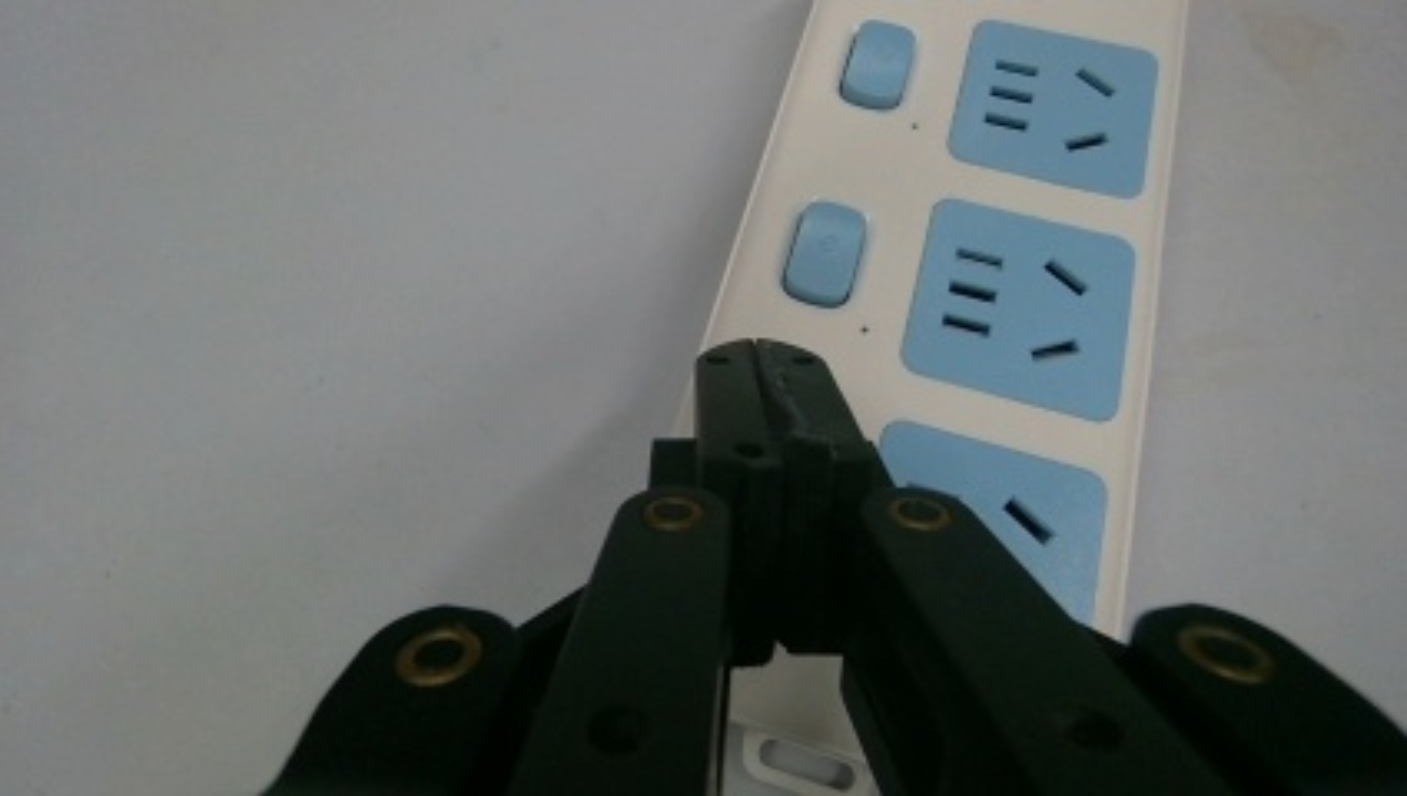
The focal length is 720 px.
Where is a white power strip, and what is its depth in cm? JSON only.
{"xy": [944, 260], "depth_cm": 12.0}
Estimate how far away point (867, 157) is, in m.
0.127
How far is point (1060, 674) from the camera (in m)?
0.054
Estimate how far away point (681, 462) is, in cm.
8.7
